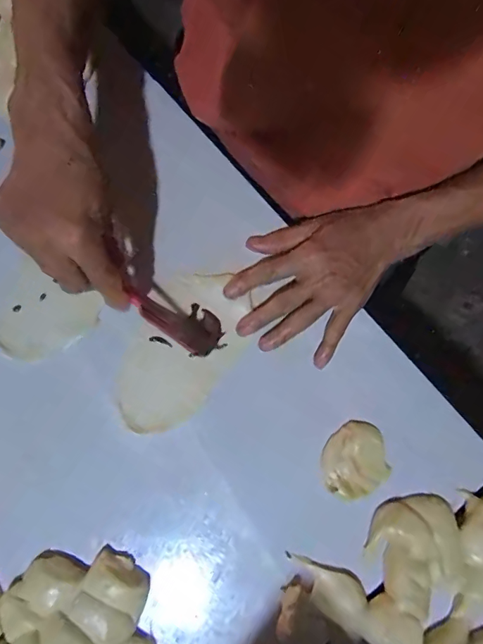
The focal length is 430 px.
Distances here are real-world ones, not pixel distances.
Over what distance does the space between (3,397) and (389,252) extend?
15.03 inches

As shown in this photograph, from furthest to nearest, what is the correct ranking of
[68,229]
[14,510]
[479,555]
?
[14,510] > [479,555] > [68,229]

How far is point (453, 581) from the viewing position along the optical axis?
345mm

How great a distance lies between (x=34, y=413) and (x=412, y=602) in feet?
1.23

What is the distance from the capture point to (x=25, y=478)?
405mm

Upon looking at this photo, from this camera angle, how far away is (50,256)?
29.0cm

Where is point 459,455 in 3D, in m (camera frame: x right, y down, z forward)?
(0.191, 0.117, 0.375)

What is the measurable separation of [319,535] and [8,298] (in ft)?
1.16

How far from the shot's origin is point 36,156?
0.29m

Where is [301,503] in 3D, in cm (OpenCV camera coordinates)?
(5.5, 16.5, 39.0)

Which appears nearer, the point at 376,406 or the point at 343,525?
the point at 343,525

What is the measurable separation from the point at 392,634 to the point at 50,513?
1.030 feet

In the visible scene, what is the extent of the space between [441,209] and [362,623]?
0.35m

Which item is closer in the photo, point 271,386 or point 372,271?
point 372,271

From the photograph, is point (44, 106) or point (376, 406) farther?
point (376, 406)

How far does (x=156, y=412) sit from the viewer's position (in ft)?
1.24

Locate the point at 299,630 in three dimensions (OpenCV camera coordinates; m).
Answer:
(0.046, 0.246, 0.343)

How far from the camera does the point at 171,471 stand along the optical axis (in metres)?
0.44

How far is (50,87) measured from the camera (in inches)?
11.26

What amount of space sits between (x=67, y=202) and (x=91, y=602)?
1.010ft

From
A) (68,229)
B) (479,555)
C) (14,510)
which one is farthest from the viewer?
(14,510)

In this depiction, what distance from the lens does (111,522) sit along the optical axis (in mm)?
414

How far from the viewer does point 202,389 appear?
1.275 ft
